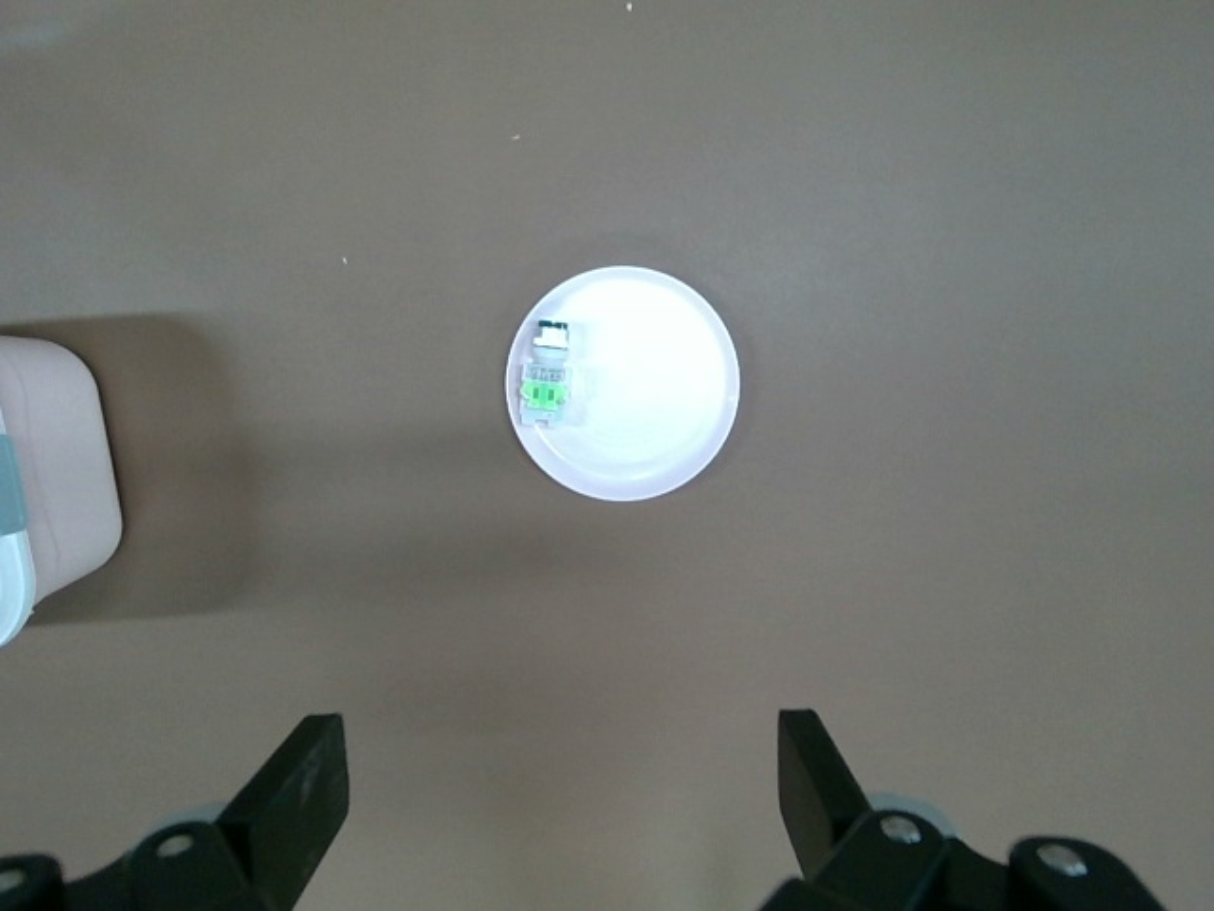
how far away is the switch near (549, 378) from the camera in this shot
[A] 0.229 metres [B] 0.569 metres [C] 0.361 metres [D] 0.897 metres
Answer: B
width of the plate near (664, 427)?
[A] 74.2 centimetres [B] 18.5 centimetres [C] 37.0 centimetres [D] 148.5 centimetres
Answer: B
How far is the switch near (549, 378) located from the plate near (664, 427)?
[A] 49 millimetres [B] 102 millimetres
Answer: B
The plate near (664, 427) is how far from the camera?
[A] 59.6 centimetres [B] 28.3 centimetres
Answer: A
